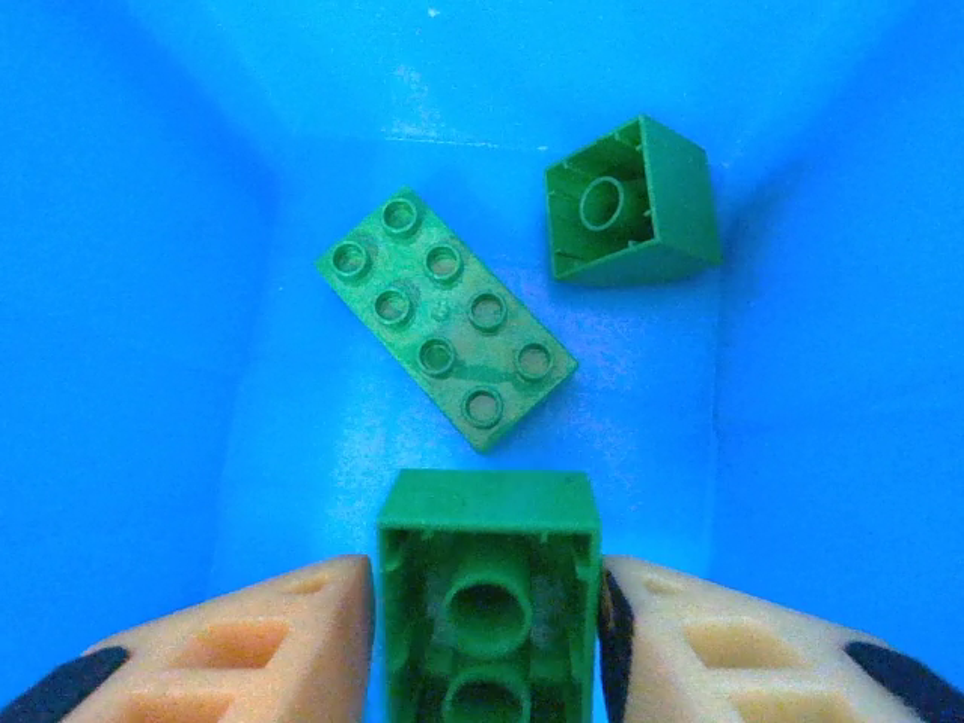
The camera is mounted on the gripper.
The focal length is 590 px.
Looking at the green lego at (487, 553) and the green brick at (467, 339), the camera sits closer to the green lego.
The estimated width of the green brick at (467, 339) is 3cm.
